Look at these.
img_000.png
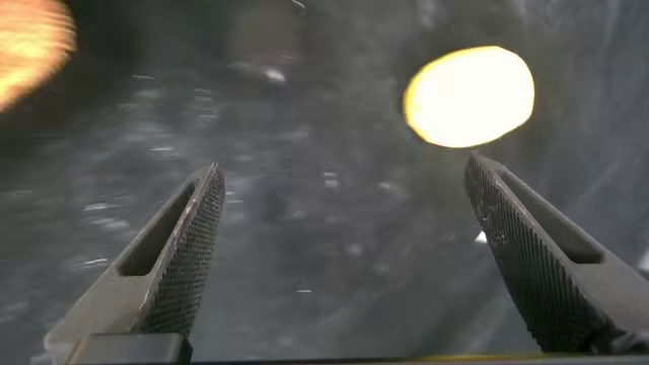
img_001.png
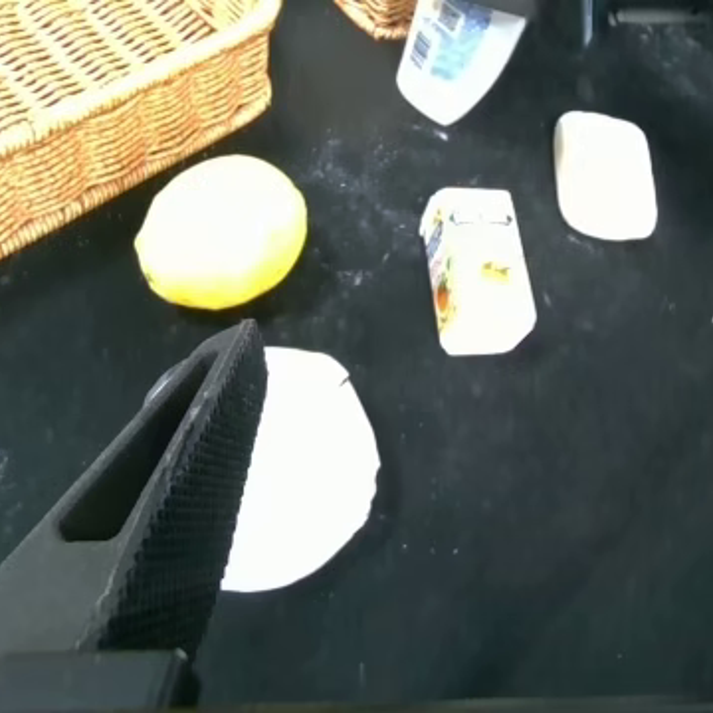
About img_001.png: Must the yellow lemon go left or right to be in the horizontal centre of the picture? right
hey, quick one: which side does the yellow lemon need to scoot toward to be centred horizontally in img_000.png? left
